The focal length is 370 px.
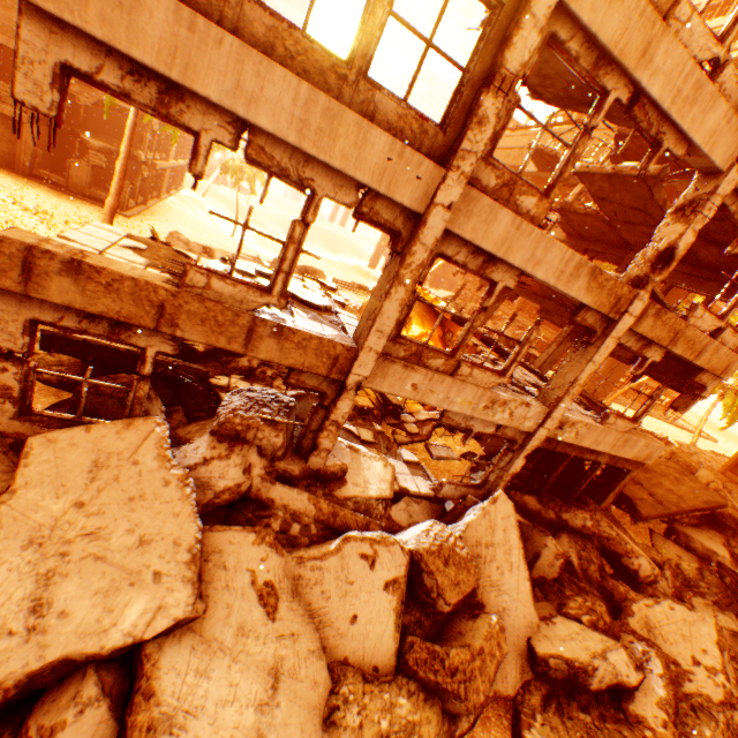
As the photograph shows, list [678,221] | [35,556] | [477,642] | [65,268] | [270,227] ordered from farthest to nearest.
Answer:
[270,227] → [678,221] → [477,642] → [65,268] → [35,556]

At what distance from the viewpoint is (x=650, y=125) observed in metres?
5.96

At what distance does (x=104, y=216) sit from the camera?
16.2m

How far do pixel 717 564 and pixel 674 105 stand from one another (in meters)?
11.4

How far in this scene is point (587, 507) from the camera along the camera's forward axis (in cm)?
1026

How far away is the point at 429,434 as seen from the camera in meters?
12.2

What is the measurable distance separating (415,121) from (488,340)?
891 cm

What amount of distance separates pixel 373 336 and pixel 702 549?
561 inches

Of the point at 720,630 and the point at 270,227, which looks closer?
the point at 720,630

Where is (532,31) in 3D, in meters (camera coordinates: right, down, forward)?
(2.09, -4.31, 4.72)

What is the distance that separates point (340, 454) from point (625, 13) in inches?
339

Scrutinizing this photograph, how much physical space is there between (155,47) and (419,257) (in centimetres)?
394

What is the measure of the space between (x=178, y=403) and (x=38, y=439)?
4154mm

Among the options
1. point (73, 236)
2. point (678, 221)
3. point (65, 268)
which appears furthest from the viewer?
point (678, 221)

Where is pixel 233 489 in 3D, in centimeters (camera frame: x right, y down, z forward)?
(-225, 200, 614)

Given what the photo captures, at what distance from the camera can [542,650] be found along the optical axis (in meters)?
6.64

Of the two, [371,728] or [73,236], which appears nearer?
[371,728]

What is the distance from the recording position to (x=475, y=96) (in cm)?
508

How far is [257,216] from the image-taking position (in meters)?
58.6

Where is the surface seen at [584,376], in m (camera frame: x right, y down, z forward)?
(4.76, 0.17, 8.16)

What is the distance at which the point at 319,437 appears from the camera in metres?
6.95

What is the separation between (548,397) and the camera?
861 centimetres

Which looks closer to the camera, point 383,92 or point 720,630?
point 383,92
